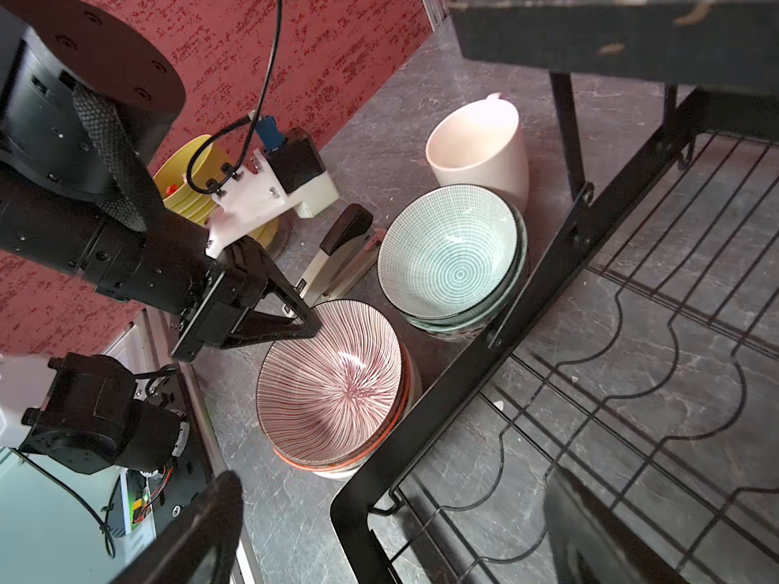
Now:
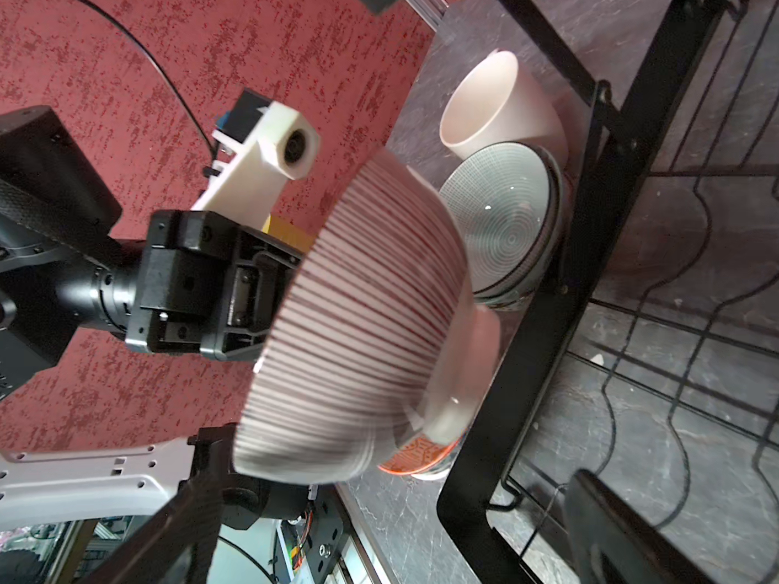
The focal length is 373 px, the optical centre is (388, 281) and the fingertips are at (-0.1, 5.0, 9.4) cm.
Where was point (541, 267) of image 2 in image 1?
[487, 315]
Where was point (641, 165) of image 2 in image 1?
[583, 257]
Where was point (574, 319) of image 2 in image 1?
[492, 366]
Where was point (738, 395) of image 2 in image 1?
[596, 468]
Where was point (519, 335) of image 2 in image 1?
[451, 369]
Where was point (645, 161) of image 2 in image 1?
[587, 255]
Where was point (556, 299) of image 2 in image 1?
[487, 346]
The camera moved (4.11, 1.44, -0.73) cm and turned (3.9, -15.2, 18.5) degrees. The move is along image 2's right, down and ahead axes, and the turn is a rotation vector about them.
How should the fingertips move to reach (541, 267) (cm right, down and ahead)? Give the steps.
Match in image 1: (487, 315)
Lens distortion: small
Corrected for the turn = (487, 315) rotated by (-3.9, 15.2, -18.5) degrees = (614, 291)
Disparity in x = 614 - 541 = 73 px
Pixels from centre = 614 - 388 = 226 px
Depth = (focal length * move right - pixels from centre * move ahead) / disparity = (373 * 4.11 - 226 * (-0.73)) / 73 = (1533.03 - (-164.98)) / 73 = 1698.01 / 73 = 23.3 cm
Right of the camera = (x - centre x) * depth / focal length = (541 - 388) * 23.3 / 373 = 9.6 cm
Down from the camera = (y - centre y) * depth / focal length = (267 - 281) * 23.3 / 373 = -0.9 cm
From the fingertips = (right, down, depth) - fingertips = (9.6, -0.9, 23.3) - (-0.1, 5.0, 9.4) = (9.7, -5.9, 13.9) cm
Between the fingers? no
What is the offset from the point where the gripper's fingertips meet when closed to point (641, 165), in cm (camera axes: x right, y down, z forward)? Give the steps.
Match in image 1: (583, 257)
Lens distortion: small
Corrected for the turn = (583, 257) rotated by (-3.9, 15.2, -18.5) degrees = (710, 190)
Disparity in x = 710 - 641 = 69 px
Pixels from centre = 710 - 388 = 322 px
Depth = (focal length * move right - pixels from centre * move ahead) / disparity = (373 * 4.11 - 322 * (-0.73)) / 69 = (1533.03 - (-235.06)) / 69 = 1768.09 / 69 = 25.6 cm
Right of the camera ~ 17.5 cm
Down from the camera ~ -7.5 cm
From the fingertips = (right, down, depth) - fingertips = (17.5, -7.5, 25.6) - (-0.1, 5.0, 9.4) = (17.6, -12.5, 16.2) cm
Between the fingers? no
